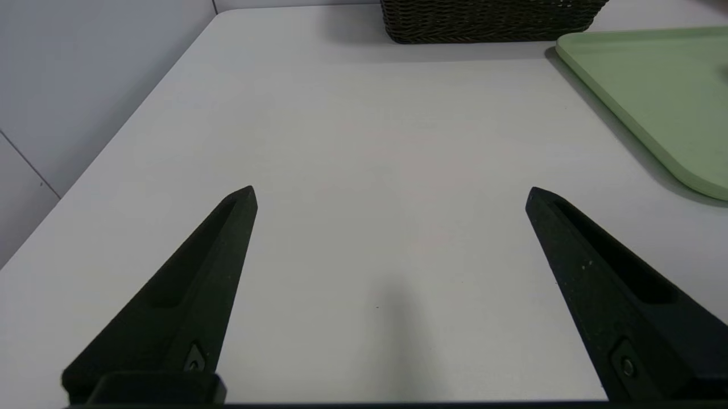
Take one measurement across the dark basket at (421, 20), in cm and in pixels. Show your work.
Physical span ≈ 23.7 cm
Edges: (384, 21), (591, 21)
Span in the image = 591 - 384 = 207 px
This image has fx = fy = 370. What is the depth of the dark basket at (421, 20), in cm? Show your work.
Distance = focal length * physical span / span in the image = 370 * 23.7 / 207 = 42.4 cm
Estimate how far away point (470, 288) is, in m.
0.201
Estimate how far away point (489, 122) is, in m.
0.314
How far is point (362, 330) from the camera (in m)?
0.186
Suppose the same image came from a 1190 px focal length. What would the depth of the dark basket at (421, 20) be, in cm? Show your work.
Distance = focal length * physical span / span in the image = 1190 * 23.7 / 207 = 136.2 cm
